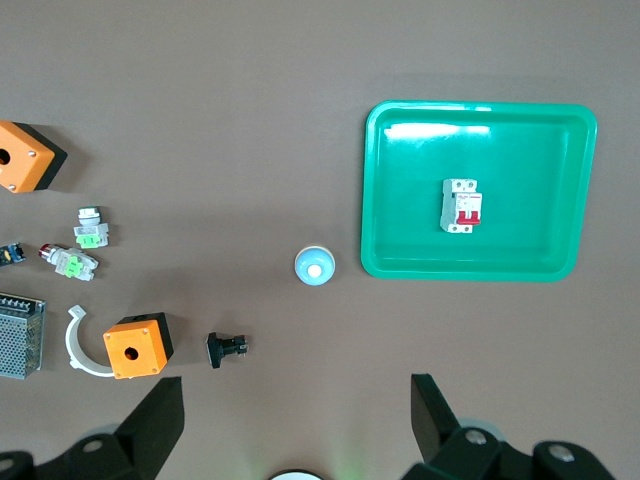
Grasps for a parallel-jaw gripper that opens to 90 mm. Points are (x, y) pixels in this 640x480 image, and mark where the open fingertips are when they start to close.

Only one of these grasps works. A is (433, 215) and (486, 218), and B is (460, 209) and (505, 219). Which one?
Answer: A

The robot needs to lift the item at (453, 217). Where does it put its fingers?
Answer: [[436, 206], [487, 198]]

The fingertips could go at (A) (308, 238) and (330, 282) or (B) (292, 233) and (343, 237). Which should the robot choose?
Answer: A

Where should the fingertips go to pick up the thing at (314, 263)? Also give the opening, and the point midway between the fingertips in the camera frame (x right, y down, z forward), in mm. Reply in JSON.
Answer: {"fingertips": [[290, 260], [340, 265]], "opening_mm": 81, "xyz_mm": [-11, 34, 615]}

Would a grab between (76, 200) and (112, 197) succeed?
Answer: No

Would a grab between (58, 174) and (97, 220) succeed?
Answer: No

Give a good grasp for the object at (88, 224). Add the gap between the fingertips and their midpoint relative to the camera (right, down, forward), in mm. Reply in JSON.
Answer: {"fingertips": [[76, 205], [112, 251]], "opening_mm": 90, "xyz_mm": [-360, -20, 608]}

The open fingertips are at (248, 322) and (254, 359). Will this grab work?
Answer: No

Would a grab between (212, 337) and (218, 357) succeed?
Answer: No

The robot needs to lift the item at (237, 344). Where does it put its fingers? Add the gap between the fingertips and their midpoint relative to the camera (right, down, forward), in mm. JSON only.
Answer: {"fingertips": [[209, 323], [230, 367]], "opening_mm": 87, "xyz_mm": [-171, 175, 648]}

